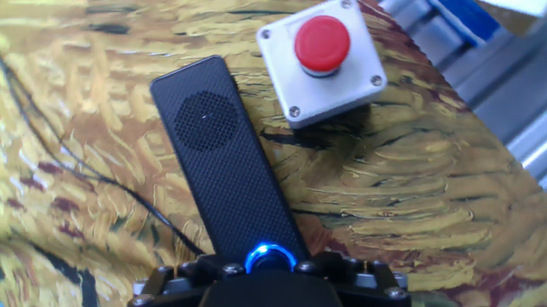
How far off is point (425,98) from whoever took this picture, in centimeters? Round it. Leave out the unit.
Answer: 31
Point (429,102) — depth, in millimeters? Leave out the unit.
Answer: 314
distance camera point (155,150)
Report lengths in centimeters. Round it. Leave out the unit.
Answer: 33
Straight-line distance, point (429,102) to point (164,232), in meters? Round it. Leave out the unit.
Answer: 0.24
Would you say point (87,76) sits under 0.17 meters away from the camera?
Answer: no
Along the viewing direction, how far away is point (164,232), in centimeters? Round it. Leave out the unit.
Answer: 32
